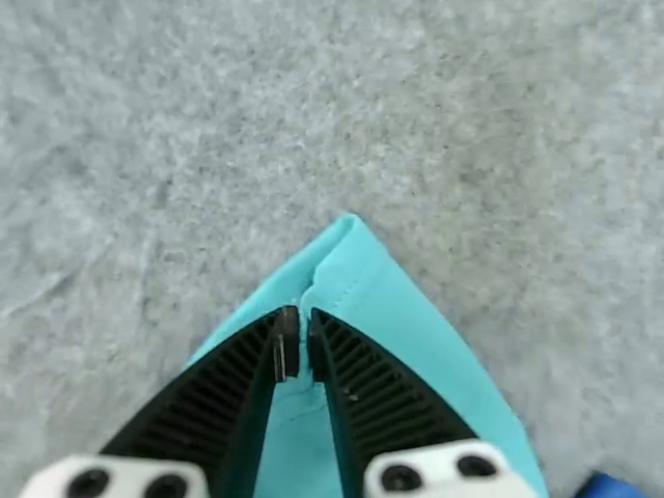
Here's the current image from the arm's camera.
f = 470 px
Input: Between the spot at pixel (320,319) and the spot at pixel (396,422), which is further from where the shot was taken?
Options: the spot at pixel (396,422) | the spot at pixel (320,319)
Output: the spot at pixel (320,319)
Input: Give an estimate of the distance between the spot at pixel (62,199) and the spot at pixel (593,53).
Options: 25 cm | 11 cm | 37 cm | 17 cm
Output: 17 cm
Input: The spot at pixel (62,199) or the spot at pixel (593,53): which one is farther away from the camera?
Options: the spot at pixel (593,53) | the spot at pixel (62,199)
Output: the spot at pixel (593,53)
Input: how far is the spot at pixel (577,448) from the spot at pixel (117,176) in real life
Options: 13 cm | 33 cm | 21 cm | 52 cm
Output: 21 cm
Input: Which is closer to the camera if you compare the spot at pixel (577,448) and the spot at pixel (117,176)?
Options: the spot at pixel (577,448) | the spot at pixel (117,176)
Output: the spot at pixel (117,176)
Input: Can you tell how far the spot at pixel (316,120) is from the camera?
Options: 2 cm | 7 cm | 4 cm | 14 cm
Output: 14 cm
